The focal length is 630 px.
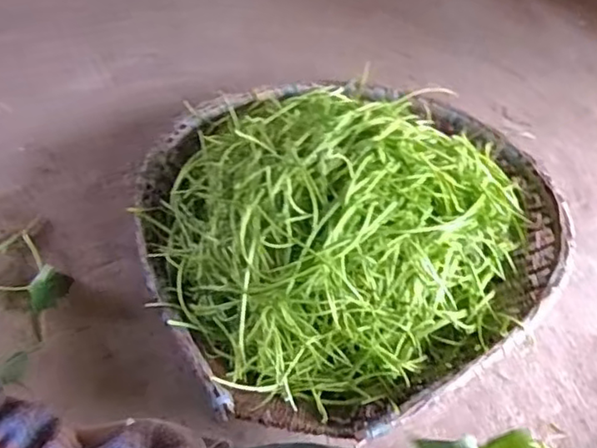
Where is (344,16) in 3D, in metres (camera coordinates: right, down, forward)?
(0.122, -0.527, 1.622)

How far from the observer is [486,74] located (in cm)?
149.0

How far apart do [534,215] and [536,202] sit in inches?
1.01

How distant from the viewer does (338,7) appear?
5.396 ft

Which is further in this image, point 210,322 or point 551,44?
point 551,44

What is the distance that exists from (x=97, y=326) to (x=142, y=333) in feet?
0.273

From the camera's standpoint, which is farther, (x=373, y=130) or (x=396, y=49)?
(x=396, y=49)

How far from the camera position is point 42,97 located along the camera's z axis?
1418mm

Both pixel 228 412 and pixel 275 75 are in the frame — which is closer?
pixel 228 412

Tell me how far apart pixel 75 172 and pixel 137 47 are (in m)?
0.365

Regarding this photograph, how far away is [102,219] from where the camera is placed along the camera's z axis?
1.275m

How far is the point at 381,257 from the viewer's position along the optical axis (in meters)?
0.964

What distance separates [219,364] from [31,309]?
0.368 m

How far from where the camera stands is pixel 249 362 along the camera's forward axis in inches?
39.23

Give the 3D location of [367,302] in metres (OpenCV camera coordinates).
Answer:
(0.108, 0.123, 0.963)

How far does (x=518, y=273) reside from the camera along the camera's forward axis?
110.0 centimetres

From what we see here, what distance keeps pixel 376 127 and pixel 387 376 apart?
0.413 m

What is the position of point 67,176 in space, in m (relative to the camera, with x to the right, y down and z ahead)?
(-0.471, -0.096, 1.338)

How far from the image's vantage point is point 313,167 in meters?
1.029

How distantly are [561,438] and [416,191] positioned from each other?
18.36 inches

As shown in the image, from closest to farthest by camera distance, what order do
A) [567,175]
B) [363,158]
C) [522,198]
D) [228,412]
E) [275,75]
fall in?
[228,412] < [363,158] < [522,198] < [567,175] < [275,75]

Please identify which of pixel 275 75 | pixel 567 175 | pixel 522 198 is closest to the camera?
pixel 522 198

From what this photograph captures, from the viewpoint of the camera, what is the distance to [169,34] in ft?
5.192
